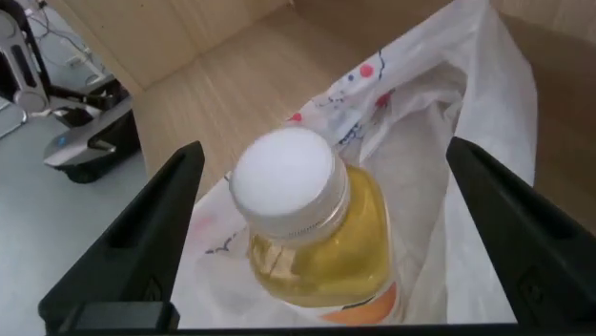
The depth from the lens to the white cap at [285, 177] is 0.110 m.
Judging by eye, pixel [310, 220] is 0.108 m from the camera.
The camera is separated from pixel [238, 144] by 0.377 m.
